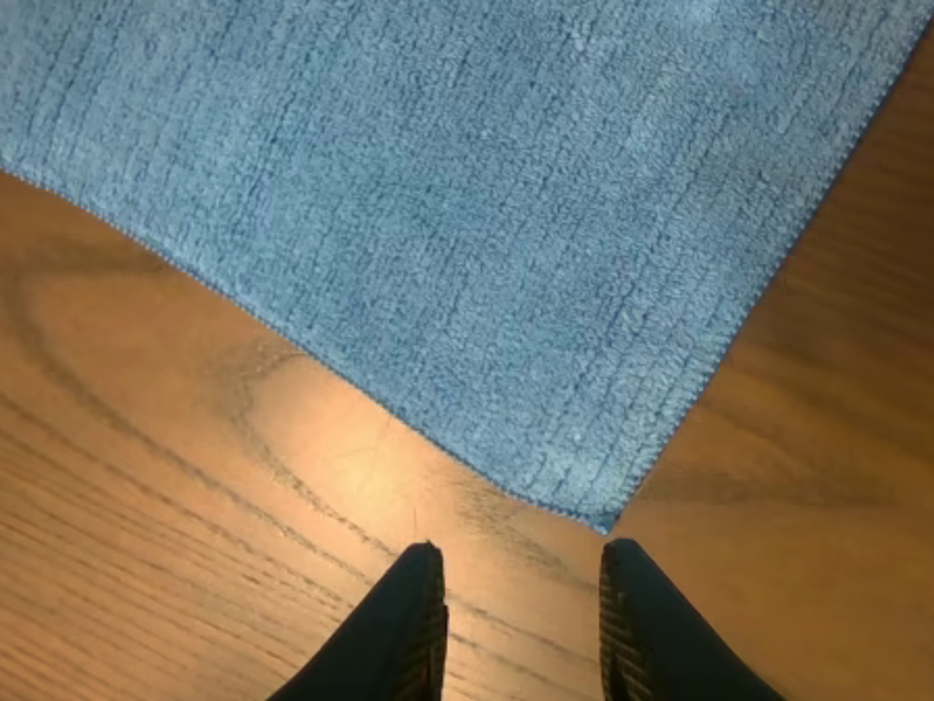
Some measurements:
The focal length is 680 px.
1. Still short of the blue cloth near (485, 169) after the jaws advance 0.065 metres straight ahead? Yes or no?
Yes.
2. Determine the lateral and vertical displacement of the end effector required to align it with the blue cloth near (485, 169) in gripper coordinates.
Left 0.009 metres, up 0.036 metres.
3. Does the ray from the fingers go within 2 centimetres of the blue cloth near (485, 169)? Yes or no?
No.
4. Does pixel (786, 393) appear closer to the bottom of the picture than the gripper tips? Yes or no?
No.
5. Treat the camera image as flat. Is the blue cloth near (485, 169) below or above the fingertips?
Above.
